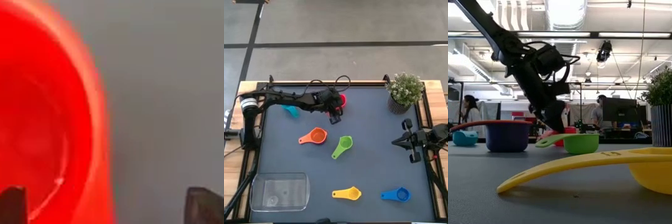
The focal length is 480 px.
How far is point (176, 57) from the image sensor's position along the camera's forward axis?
0.16m

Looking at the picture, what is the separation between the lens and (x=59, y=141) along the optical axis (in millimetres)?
134

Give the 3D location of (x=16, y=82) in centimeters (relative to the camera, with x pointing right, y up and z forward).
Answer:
(-2.7, 0.8, 12.9)

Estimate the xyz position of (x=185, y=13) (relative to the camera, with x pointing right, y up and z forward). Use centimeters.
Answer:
(2.4, 3.2, 16.1)

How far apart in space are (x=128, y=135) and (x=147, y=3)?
0.05 m

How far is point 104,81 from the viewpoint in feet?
0.51

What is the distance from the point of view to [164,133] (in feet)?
0.49

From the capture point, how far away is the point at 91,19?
0.16 m

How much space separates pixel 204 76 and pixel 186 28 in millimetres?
18

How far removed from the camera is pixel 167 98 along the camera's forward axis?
153 mm

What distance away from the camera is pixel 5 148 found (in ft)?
0.43

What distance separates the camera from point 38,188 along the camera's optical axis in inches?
5.25

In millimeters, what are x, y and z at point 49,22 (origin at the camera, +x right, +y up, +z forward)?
(-13, 18, 98)

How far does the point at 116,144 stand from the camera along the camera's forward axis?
0.494ft

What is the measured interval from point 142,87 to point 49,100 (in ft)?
0.12
